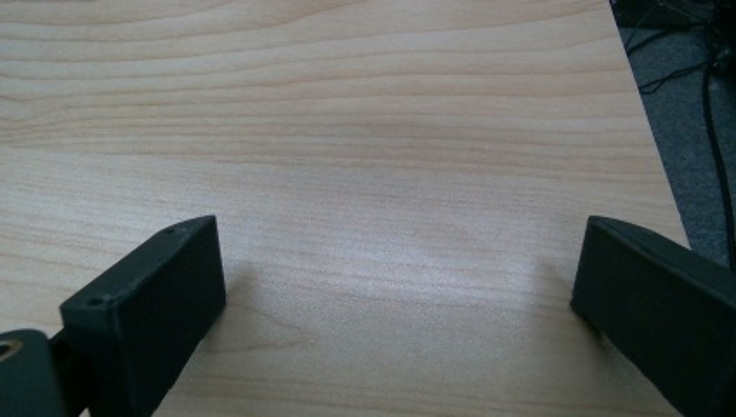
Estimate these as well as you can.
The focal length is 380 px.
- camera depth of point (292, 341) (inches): 4
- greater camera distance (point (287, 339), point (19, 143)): point (19, 143)
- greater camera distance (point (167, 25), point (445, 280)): point (167, 25)
